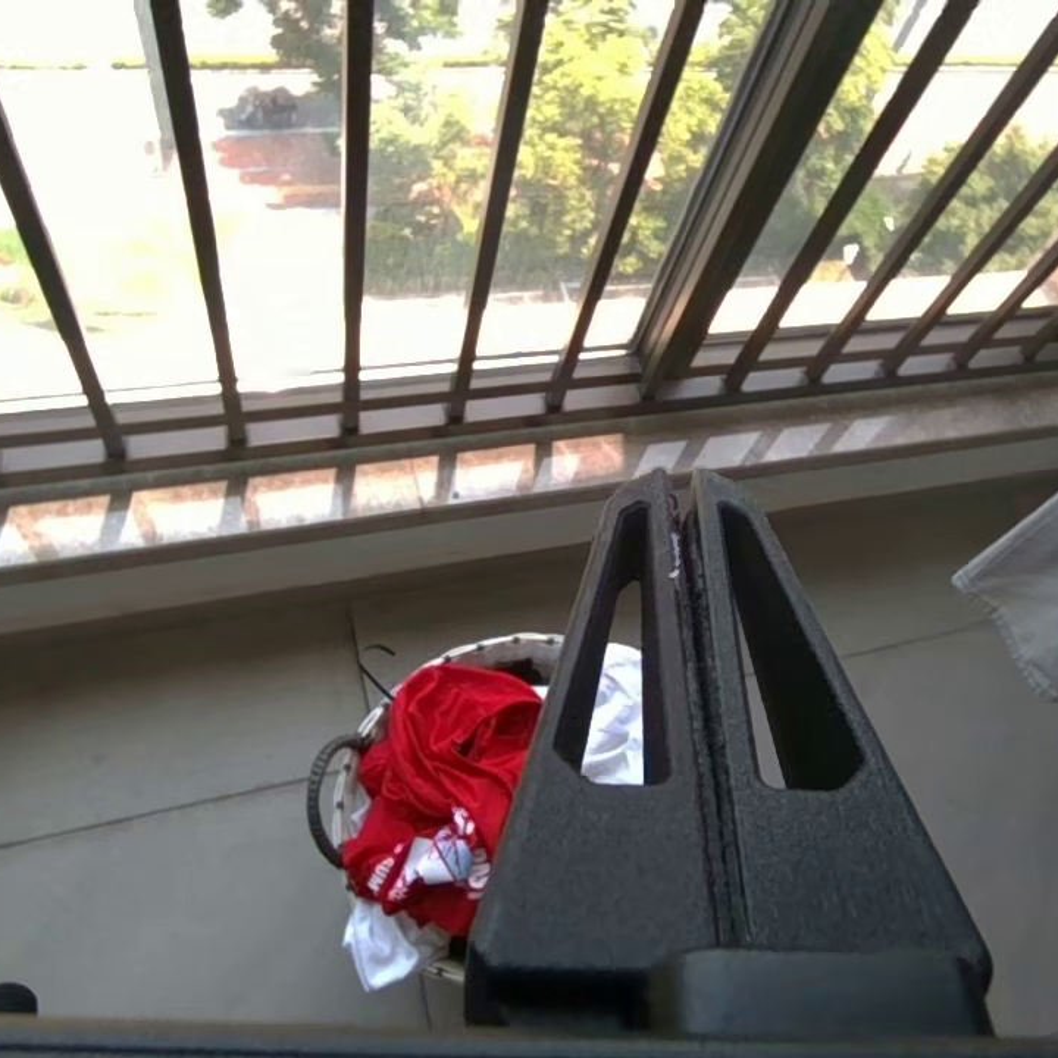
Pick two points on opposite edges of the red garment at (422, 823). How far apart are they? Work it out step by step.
Actual size ≈ 26.4 cm
Opposite edges: (394, 912), (472, 668)
Apparent size = √((472 − 394)² + (912 − 668)²) = 256 px
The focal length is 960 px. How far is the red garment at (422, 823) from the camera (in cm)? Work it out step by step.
Distance from the camera = focal length × actual size / apparent size = 960 × 26.4 / 256 = 99.0 cm
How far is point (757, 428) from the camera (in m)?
1.411
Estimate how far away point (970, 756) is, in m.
1.533
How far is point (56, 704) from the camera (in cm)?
129.5
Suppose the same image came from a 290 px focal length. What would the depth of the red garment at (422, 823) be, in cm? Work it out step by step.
Distance from the camera = focal length × actual size / apparent size = 290 × 26.4 / 256 = 29.9 cm
